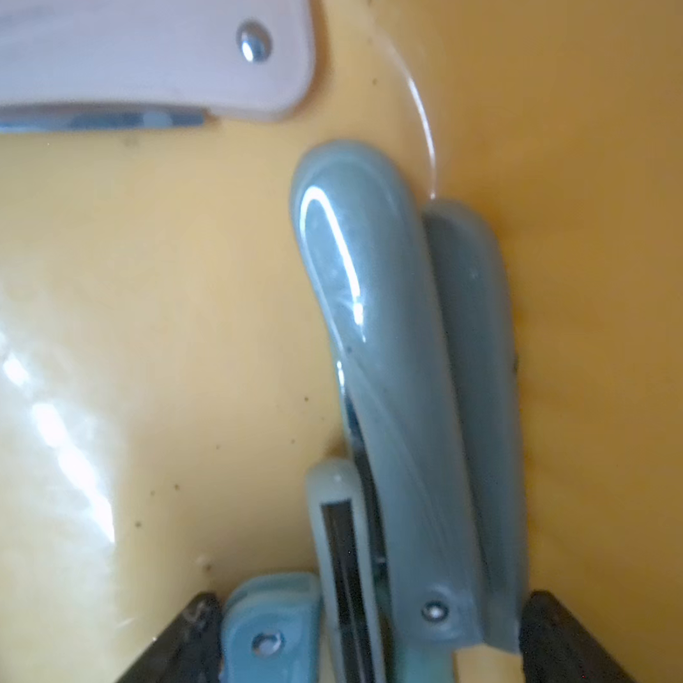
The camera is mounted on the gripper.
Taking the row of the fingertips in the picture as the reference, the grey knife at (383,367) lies above it.
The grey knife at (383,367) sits 5.6cm from the gripper's fingertips.
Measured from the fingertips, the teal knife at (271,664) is 2.1cm away.
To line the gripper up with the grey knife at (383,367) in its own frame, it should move 0.3cm to the right and 5.6cm up.
